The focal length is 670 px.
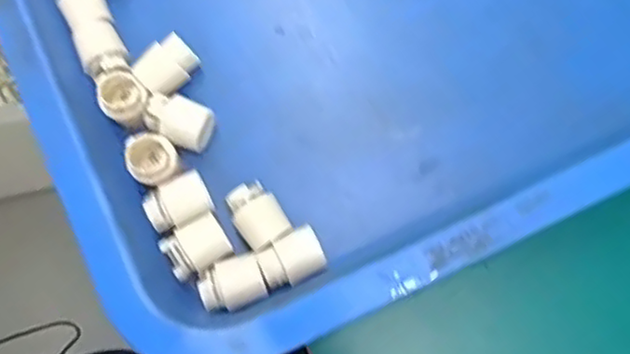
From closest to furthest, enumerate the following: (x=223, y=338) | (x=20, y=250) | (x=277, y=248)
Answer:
1. (x=223, y=338)
2. (x=277, y=248)
3. (x=20, y=250)

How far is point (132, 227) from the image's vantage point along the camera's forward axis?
0.280m

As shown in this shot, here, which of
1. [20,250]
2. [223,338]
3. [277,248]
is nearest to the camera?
[223,338]

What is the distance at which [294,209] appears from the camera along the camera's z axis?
29.8 centimetres

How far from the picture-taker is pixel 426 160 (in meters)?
0.305

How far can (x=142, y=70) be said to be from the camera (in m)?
0.303

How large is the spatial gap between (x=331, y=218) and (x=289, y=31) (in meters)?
0.093

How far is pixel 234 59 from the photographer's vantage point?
1.043 ft

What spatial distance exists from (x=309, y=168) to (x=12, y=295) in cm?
108.7

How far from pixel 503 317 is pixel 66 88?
0.308 meters

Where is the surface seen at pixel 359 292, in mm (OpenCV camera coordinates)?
(17, 45, 260)

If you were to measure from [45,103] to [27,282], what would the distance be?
3.456 feet

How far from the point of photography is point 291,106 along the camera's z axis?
0.313 metres

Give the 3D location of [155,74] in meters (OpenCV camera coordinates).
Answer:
(-0.072, -0.046, 0.303)

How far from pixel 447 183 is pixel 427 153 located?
0.017 metres

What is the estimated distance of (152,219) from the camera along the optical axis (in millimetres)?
287

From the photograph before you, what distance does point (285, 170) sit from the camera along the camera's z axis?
30.4cm

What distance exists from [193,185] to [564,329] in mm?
268

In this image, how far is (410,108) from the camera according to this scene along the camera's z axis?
1.027 feet

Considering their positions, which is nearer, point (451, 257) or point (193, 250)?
point (451, 257)

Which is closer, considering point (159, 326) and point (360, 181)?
point (159, 326)

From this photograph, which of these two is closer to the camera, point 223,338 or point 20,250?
point 223,338

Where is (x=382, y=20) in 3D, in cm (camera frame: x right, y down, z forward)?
(3.2, -7.5, 32.3)
